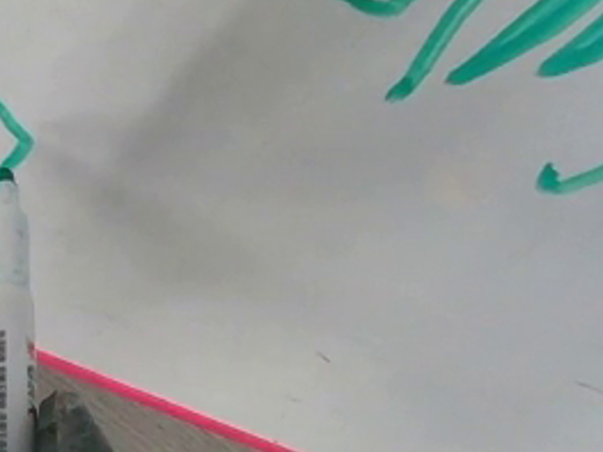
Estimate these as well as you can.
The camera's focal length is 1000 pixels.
### From where this photo was taken, how far away is the spot at pixel (326, 203)? Round it.
Roughly 19 cm.

### Estimate the distance from the camera to the spot at pixel (432, 262). Round it.
Roughly 20 cm.

### Depth of the spot at pixel (583, 164) from the viewer? Round it.
Roughly 17 cm.

### Which is closer: the spot at pixel (138, 35), the spot at pixel (228, 267)?
The spot at pixel (138, 35).

### please estimate depth for the spot at pixel (99, 76)
Round it.
Roughly 17 cm.

